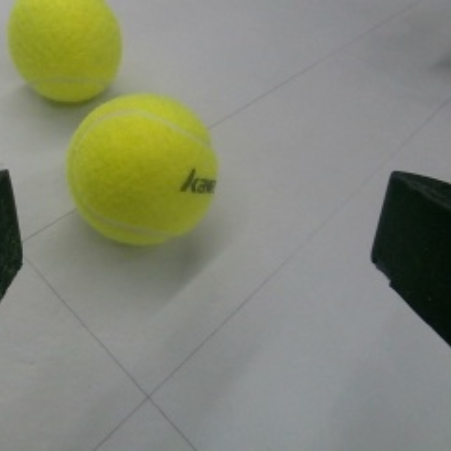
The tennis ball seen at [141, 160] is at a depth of 151 millimeters.
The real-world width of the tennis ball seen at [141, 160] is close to 62 millimeters.
